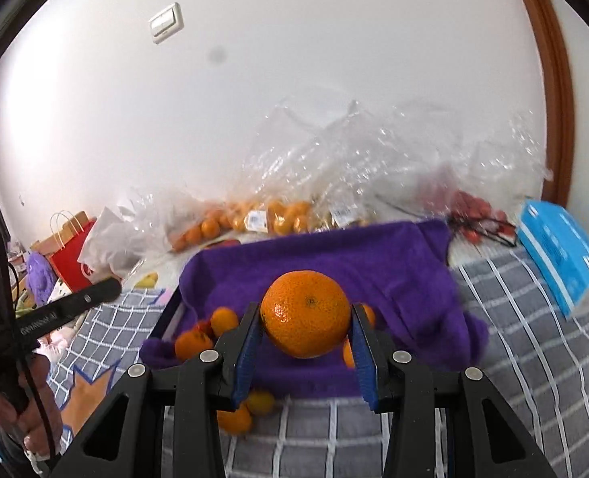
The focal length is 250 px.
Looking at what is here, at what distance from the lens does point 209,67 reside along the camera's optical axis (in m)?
0.39

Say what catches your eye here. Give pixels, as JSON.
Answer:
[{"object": "blue tissue pack", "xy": [562, 254]}]

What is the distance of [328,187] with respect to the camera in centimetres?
38.2

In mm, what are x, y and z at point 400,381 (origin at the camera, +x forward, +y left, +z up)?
(65, -33, -46)

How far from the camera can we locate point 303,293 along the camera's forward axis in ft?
0.34

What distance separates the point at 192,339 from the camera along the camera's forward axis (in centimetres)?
21.8

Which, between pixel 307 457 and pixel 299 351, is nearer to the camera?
pixel 299 351

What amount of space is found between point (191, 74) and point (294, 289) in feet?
1.71

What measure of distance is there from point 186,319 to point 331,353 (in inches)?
7.71

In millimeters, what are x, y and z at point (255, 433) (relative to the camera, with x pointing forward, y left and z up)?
(163, 36, -166)

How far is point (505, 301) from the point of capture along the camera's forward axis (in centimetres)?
19.0

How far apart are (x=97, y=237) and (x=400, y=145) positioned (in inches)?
27.12

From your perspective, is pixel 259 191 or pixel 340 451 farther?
pixel 259 191

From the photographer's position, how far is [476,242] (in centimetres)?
28.0

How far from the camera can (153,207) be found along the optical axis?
0.37 meters

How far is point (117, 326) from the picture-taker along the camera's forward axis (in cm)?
32.3

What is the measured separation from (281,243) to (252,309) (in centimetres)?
24.6

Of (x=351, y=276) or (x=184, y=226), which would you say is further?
(x=184, y=226)
